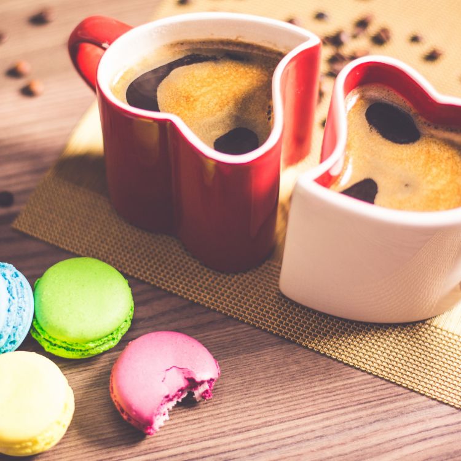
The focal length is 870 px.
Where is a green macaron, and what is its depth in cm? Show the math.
Pixel: (81, 308)
Edges: (40, 343), (120, 273)
Size in pixels = √((120 − 40)² + (343 − 273)²) = 106 px
Real size ≈ 4.5 cm
Depth = focal length × real size / size in pixels = 870 × 4.5 / 106 = 36.9 cm
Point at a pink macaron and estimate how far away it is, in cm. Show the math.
Pixel: (160, 377)
Edges: (115, 404), (206, 349)
Size in pixels = √((206 − 115)² + (404 − 349)²) = 106 px
Real size ≈ 4.3 cm
Depth = focal length × real size / size in pixels = 870 × 4.3 / 106 = 35.3 cm
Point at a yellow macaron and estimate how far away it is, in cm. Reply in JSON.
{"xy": [19, 404], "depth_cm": 34.5}
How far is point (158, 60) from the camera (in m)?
0.392
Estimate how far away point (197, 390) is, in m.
0.360
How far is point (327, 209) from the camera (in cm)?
33.0
